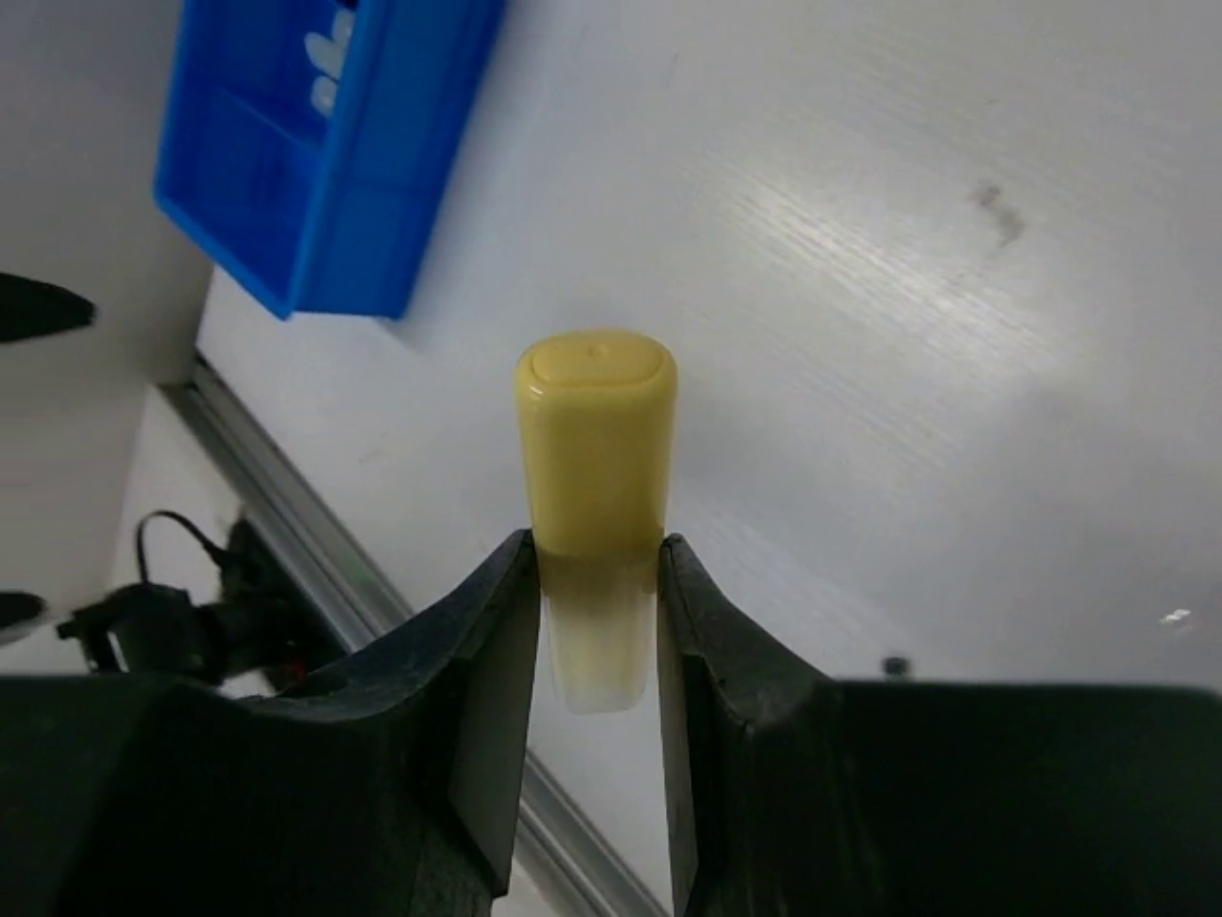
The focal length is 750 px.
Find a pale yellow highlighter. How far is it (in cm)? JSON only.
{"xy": [596, 390], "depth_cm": 10.6}
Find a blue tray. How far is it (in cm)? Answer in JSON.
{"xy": [312, 205], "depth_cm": 41.6}
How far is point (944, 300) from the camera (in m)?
0.30
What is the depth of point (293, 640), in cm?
59.3
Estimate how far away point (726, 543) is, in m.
0.37
